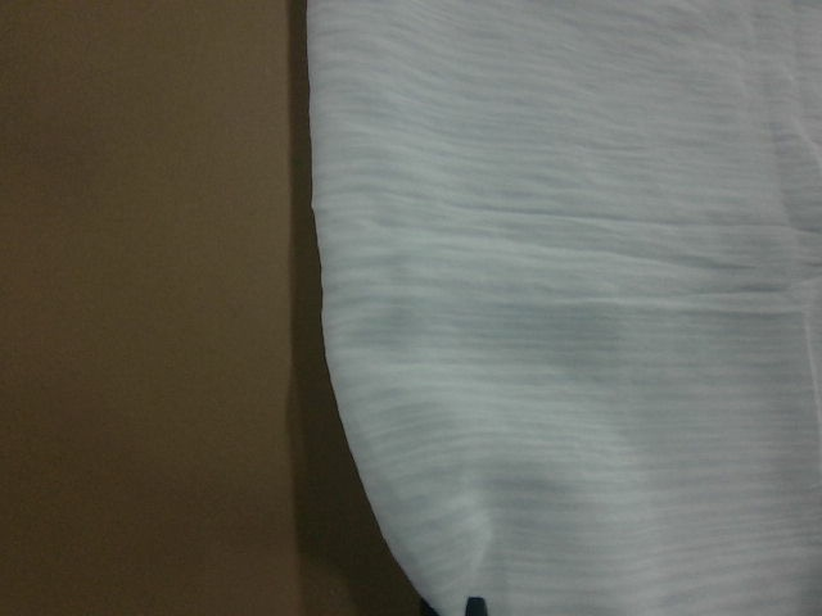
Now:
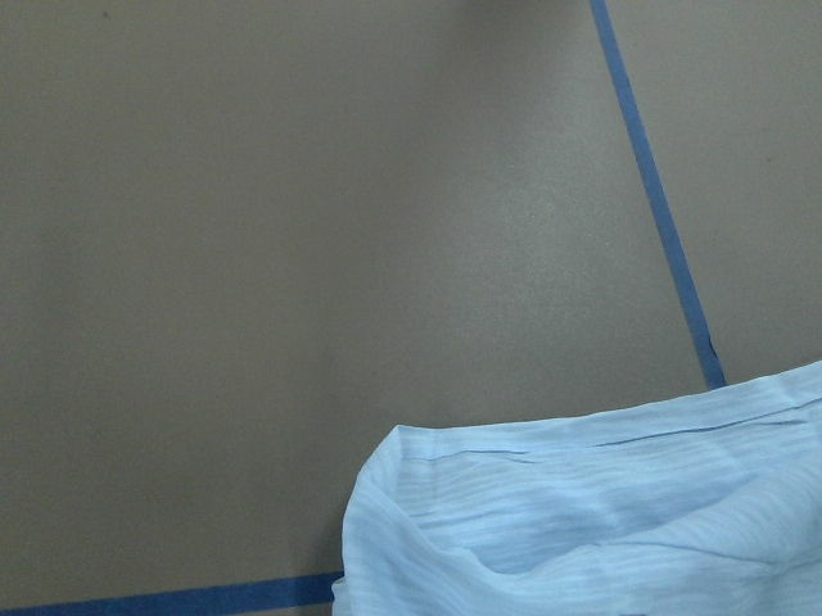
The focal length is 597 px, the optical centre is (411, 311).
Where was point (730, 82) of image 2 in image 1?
out of view
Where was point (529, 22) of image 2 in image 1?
out of view
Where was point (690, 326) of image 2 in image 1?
out of view
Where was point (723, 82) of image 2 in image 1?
out of view
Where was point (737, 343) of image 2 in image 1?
out of view
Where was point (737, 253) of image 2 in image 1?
out of view
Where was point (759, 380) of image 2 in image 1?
out of view
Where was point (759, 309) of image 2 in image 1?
out of view
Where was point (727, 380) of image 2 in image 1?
out of view
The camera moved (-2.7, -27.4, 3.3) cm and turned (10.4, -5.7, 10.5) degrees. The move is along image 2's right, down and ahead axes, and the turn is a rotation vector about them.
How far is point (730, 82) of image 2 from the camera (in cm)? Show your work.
Same point in image 1: out of view, so can't triangulate
Depth ≈ 34.7 cm
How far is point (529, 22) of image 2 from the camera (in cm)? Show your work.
Same point in image 1: out of view, so can't triangulate
Depth ≈ 34.6 cm
